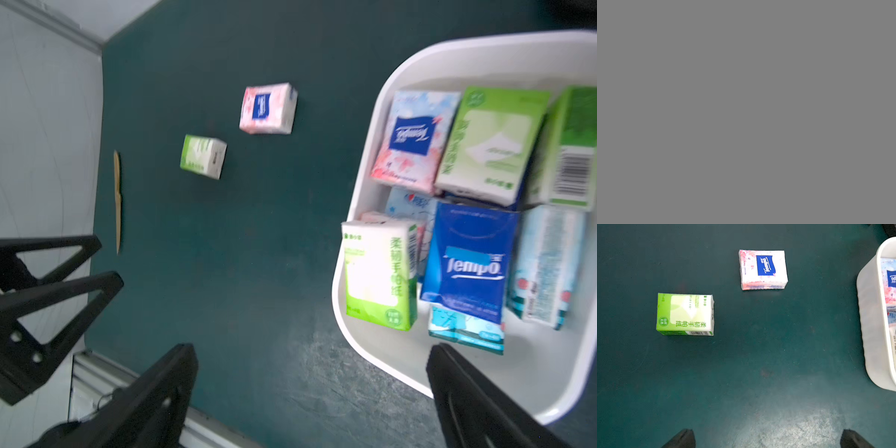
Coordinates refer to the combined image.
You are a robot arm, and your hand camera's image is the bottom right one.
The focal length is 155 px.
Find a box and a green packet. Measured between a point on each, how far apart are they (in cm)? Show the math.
Box: pixel (867, 337), depth ≈ 26.8 cm
Green packet: pixel (684, 314), depth ≈ 21.5 cm
Offset in the image plane ≈ 28.9 cm
Depth offset = 26.8 - 21.5 = 5.3 cm
Total distance = √(offset in the image plane² + depth offset²) = √(28.9² + 5.3²) = 29.4 cm
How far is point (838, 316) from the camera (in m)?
0.283
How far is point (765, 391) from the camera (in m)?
0.246
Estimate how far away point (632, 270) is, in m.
0.236
